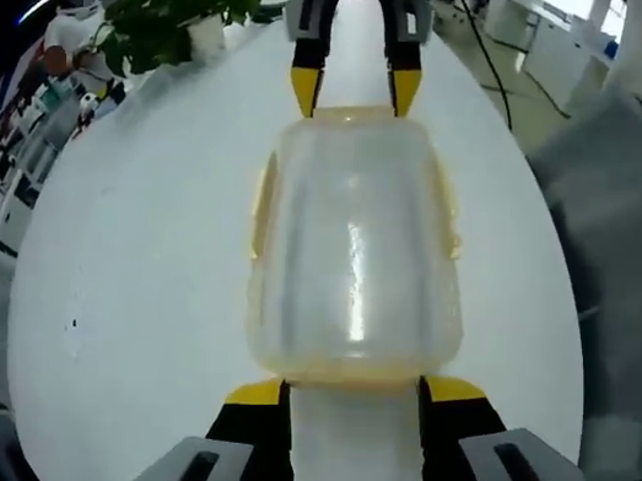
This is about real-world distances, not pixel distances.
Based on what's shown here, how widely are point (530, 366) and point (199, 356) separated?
0.929 feet

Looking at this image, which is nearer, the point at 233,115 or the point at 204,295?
the point at 204,295

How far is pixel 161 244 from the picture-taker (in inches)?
9.63

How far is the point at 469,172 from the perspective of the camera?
233 millimetres

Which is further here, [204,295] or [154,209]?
[154,209]

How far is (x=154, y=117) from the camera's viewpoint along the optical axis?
38.2cm

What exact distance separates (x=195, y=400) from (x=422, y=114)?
38.6 centimetres

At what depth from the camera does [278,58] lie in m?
0.39

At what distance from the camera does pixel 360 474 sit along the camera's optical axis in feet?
0.44

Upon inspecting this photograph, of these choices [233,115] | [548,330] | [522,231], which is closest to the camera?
[548,330]

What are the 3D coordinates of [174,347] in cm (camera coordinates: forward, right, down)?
(19.5, -13.6, 9.3)

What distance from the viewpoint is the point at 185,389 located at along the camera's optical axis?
6.99 inches

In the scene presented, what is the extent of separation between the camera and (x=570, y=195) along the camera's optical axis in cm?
19.9

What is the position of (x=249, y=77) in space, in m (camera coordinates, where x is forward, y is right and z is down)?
(0.371, -0.129, -0.277)

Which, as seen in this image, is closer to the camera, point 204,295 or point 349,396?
point 349,396

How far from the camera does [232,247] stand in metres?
0.23

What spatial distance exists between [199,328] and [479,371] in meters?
0.23

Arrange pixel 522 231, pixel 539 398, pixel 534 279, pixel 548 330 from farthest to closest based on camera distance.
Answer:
pixel 522 231 → pixel 534 279 → pixel 548 330 → pixel 539 398

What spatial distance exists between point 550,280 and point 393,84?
224 mm

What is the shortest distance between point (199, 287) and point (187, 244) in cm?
5.0

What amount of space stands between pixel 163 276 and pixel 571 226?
46.0cm

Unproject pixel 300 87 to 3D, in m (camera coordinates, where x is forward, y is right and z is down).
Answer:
(0.173, -0.019, -0.115)

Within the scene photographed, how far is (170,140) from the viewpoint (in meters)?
0.33
